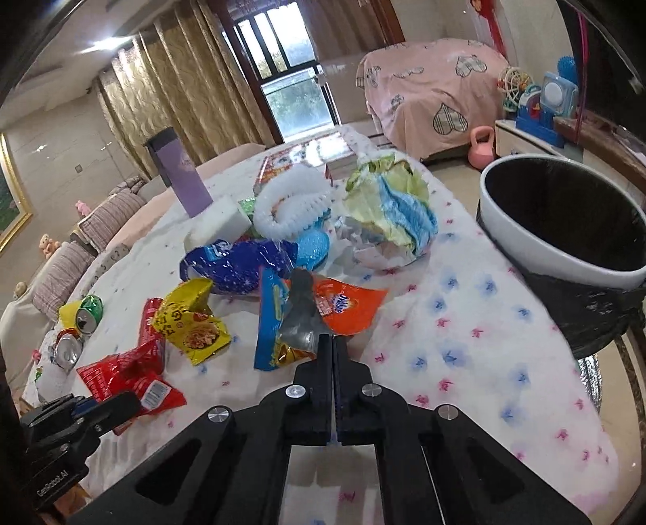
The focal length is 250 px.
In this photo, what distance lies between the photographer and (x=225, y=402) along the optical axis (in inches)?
5.74

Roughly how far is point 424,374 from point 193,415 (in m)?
0.161

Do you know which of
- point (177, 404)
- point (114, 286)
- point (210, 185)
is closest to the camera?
point (177, 404)

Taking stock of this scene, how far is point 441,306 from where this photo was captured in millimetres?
149

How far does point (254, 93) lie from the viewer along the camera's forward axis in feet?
5.701

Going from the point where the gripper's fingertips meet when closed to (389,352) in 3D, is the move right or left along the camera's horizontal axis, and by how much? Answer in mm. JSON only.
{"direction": "right", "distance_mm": 35}

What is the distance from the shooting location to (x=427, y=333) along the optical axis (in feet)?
0.459

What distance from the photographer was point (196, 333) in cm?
17.5

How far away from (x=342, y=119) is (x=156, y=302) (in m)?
3.667

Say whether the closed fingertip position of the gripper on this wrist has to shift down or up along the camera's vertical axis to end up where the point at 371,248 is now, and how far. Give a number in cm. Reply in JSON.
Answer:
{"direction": "up", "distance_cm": 5.5}

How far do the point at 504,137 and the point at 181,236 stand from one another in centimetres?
141.9

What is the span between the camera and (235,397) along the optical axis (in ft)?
0.481

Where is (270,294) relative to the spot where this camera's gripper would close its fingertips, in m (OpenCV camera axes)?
(-0.034, -0.027, 0.009)

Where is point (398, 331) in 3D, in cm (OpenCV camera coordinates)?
(4.3, 3.4, 14.8)

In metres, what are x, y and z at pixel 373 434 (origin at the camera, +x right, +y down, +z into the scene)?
(0.014, 0.047, 0.063)

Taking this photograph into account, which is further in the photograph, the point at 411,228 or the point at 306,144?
the point at 306,144

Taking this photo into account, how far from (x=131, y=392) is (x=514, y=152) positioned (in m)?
1.452

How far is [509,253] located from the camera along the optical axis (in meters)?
0.148

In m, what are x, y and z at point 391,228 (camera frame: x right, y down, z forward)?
(0.039, -0.030, 0.150)

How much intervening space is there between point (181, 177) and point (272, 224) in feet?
1.061

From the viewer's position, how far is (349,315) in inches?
5.42

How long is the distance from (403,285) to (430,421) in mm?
118

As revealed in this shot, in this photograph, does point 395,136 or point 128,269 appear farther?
point 395,136

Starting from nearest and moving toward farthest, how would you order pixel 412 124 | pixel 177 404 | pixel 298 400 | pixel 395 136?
pixel 298 400
pixel 177 404
pixel 412 124
pixel 395 136

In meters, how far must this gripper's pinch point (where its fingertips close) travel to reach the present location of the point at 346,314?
0.020

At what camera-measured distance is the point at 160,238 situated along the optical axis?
441 mm

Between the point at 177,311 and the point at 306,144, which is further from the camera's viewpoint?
the point at 306,144
